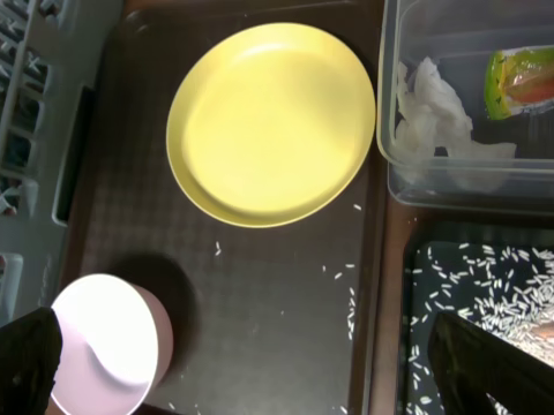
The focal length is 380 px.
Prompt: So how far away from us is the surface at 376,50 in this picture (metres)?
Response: about 0.328m

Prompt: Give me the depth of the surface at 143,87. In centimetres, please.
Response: about 38.4cm

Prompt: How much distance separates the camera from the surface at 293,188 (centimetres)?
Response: about 32.3cm

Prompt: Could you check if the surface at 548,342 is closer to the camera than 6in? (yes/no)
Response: no

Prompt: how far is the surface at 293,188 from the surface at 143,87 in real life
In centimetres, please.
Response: about 20.0cm

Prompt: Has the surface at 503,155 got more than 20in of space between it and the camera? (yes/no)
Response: no

